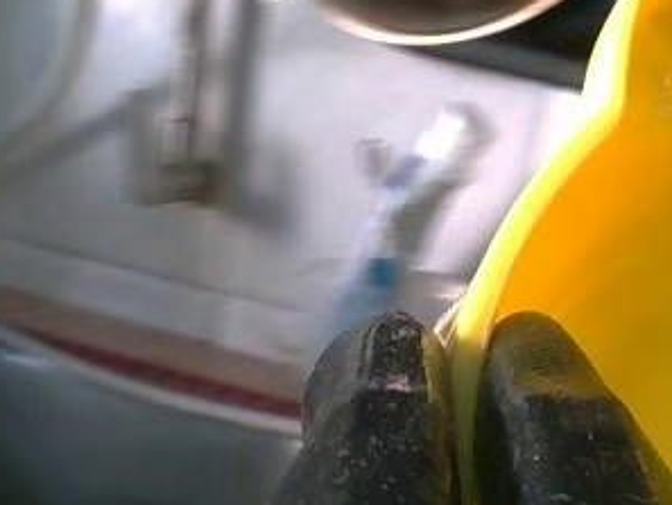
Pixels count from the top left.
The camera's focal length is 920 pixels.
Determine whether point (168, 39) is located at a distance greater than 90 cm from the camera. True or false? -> false
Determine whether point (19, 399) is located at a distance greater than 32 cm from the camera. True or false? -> true
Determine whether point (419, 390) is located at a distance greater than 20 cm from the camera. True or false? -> false
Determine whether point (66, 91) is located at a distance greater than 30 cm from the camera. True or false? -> true
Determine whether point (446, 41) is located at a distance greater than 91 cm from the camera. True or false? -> false
